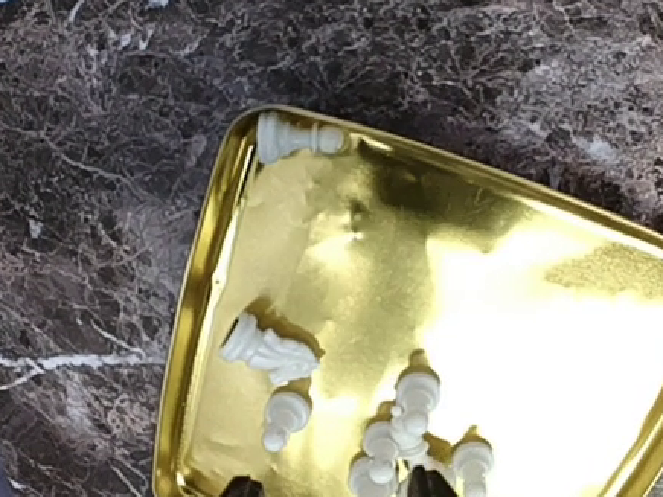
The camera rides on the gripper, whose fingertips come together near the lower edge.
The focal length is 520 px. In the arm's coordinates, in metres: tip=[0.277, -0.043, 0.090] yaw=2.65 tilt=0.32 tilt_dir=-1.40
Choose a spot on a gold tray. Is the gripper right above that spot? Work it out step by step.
Gold tray: at (537, 310)
Going straight down, the gripper lands at: (382, 344)
Gap right in the image ≈ 0.050 m
Gap up in the image ≈ 0.013 m
Image right, in the arm's axes = (cos(yaw), sin(yaw)) = (cos(2.65), sin(2.65)) = (-0.882, 0.472)
Image up, in the arm's axes = (-sin(yaw), cos(yaw)) = (-0.472, -0.882)
Move = gap right × image right + gap up × image up = 0.050 × (-0.882, 0.472) + 0.013 × (-0.472, -0.882) = (-0.050, 0.012) m
Goal = tip + move = (0.277, -0.043) + (-0.050, 0.012) = (0.227, -0.031) m
Distance to move = √((-0.050)² + 0.012²) = 0.051 m
Lined up (within 0.02 m)? 0.051 ≥ 0.02, so no
